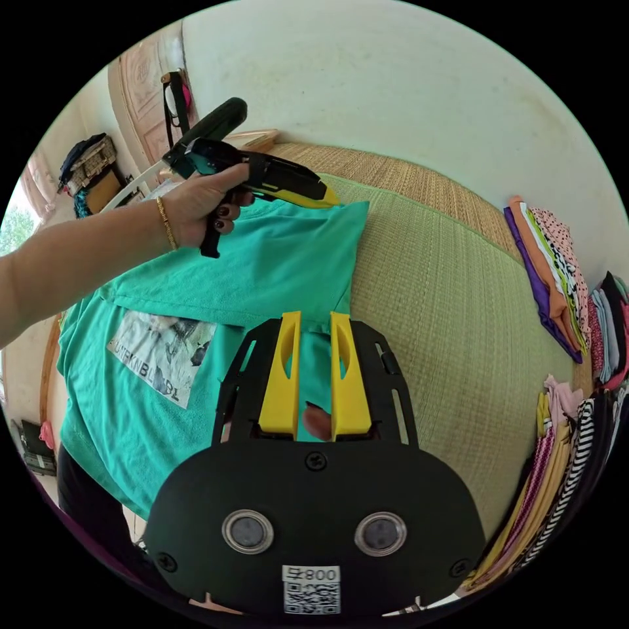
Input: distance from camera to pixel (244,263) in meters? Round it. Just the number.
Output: 0.23
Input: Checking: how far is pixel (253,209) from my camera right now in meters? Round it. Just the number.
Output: 0.28
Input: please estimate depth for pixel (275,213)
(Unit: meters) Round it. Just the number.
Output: 0.27
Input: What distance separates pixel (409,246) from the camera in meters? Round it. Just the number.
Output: 0.25
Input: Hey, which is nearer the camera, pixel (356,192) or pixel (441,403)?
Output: pixel (441,403)
